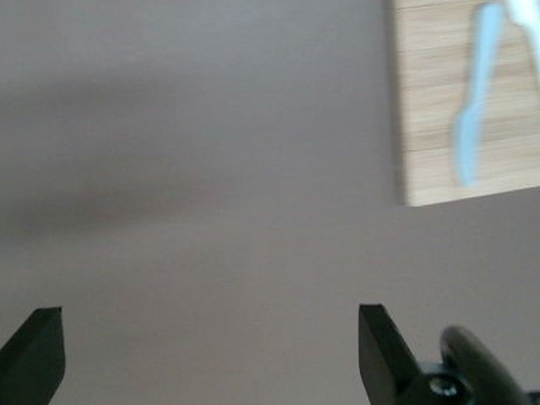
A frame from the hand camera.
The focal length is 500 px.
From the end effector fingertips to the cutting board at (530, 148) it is 43.6 cm.
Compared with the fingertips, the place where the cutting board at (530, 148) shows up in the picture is higher.
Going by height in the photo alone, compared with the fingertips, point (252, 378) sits lower.
